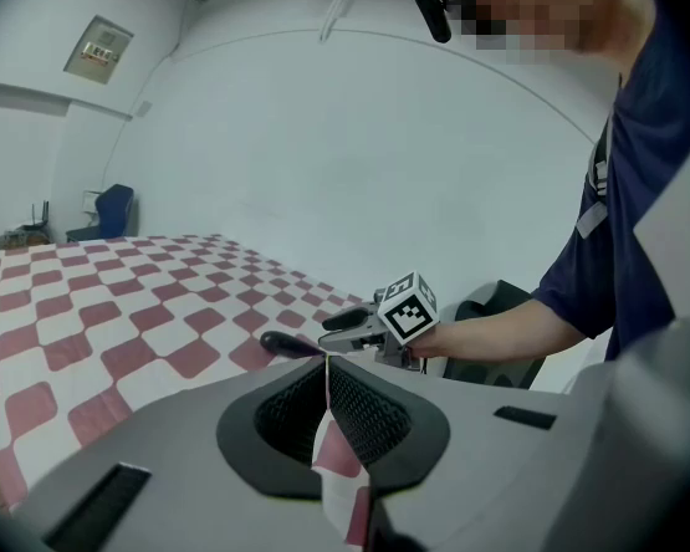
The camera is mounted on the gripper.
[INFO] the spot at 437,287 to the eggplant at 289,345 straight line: 698 millimetres
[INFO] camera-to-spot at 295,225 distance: 846 millimetres
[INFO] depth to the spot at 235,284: 540 millimetres
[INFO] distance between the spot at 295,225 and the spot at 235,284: 423 millimetres
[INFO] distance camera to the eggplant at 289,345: 358 millimetres
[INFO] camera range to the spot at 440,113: 630 millimetres
